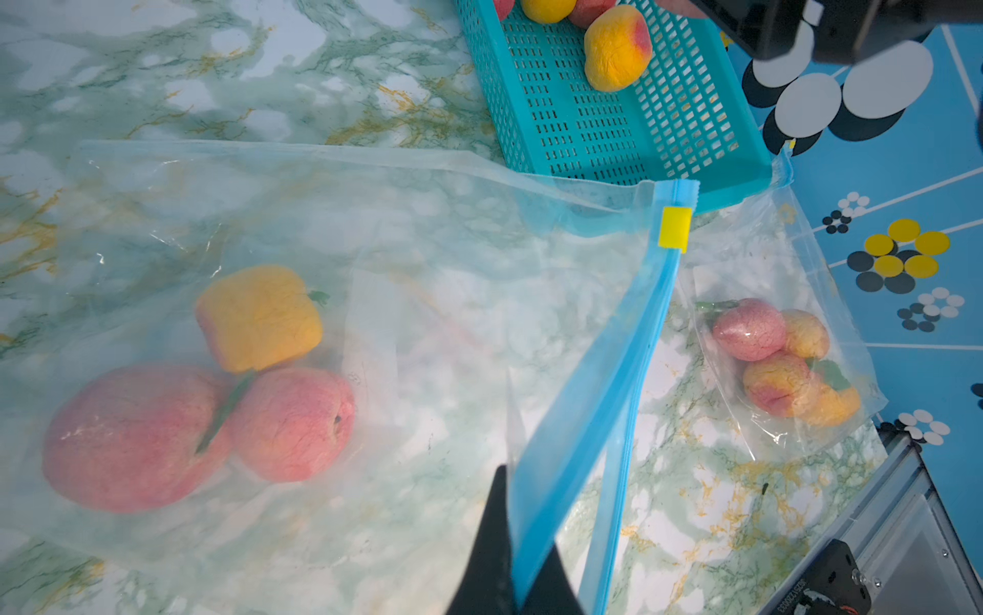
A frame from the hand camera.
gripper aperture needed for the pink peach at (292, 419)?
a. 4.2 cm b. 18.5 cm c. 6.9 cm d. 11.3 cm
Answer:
c
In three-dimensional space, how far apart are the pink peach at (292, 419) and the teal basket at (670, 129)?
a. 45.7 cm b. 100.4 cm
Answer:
a
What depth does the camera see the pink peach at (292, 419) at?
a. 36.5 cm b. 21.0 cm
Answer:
b
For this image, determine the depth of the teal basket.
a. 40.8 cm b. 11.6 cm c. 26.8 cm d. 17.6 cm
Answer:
a
